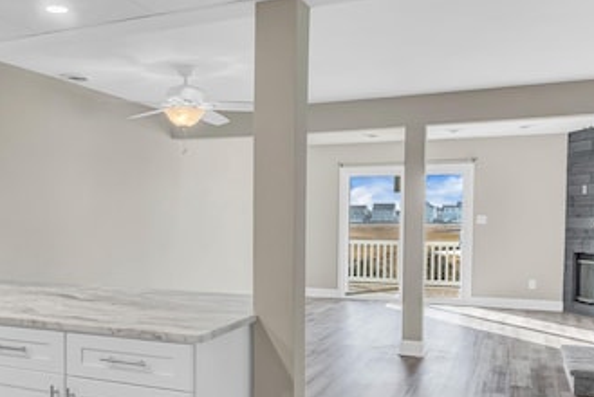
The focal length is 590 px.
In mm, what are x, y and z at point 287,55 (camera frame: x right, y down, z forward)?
(-47, -576, 2451)

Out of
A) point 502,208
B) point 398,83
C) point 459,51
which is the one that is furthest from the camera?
point 502,208

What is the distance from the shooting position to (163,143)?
6514mm

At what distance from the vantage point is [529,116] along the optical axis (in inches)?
213

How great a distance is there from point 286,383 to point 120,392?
679 millimetres

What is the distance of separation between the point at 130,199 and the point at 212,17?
11.5 ft

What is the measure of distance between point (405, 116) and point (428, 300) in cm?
419

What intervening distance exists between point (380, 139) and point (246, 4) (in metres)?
6.68

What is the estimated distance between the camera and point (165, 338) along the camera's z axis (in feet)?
6.54

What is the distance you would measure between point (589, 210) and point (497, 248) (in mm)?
1252

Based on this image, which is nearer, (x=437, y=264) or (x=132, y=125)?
(x=132, y=125)

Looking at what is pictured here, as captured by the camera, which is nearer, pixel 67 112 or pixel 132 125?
pixel 67 112

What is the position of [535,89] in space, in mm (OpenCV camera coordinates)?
(2009, -918, 5425)

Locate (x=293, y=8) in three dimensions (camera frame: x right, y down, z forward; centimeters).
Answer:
(-3, -77, 247)

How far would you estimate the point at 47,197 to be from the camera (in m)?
4.55

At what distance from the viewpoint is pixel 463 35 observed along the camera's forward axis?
12.9 ft

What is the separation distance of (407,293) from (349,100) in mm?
1943

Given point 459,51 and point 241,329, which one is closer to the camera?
point 241,329

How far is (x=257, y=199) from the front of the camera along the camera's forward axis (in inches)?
96.8

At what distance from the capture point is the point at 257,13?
8.29 ft

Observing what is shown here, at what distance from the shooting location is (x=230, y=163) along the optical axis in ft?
25.4

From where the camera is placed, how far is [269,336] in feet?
7.89

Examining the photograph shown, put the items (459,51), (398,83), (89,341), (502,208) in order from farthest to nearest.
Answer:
(502,208) > (398,83) > (459,51) > (89,341)
